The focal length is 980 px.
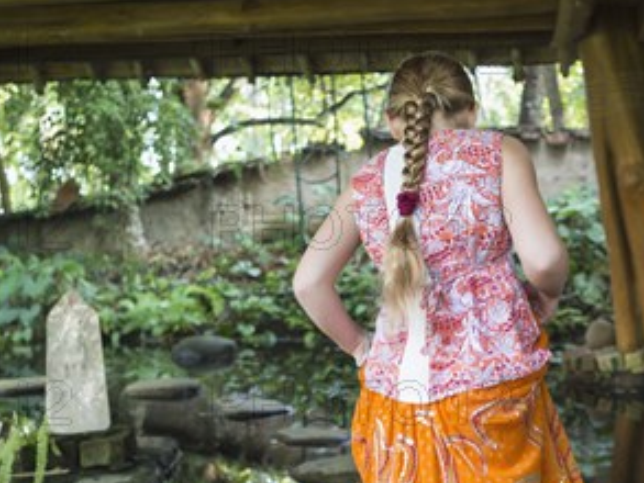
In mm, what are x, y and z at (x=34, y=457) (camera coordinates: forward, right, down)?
(4588, -1302, 989)

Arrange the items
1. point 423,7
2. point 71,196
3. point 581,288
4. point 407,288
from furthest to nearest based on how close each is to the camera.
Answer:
point 71,196 → point 581,288 → point 423,7 → point 407,288

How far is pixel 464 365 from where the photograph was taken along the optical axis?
1.98m

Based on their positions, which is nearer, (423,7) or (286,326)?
(423,7)

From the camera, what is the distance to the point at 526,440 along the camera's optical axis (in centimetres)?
202

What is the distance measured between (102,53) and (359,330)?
5.57 m

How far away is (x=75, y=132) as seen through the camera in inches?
425

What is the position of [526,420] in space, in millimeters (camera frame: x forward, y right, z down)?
(2017, 429, 376)

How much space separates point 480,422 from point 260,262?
10.3 m

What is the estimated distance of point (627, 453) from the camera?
16.0 feet

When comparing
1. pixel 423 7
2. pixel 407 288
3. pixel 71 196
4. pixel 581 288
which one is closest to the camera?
pixel 407 288

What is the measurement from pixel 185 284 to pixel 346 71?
199 inches

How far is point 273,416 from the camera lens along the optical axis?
6.34 meters

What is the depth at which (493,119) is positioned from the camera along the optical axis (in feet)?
56.0

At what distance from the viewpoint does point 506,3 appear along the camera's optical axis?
18.9ft

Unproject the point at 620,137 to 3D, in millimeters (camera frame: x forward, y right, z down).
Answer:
(6339, 1968, -691)

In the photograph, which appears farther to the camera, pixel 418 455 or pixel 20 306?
pixel 20 306

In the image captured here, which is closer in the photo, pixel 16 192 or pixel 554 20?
pixel 554 20

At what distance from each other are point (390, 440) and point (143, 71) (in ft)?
19.2

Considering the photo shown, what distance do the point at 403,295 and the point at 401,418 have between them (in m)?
0.27

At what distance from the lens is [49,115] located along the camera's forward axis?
10.9m

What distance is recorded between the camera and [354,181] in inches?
84.2

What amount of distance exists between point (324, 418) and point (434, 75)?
4.33 m
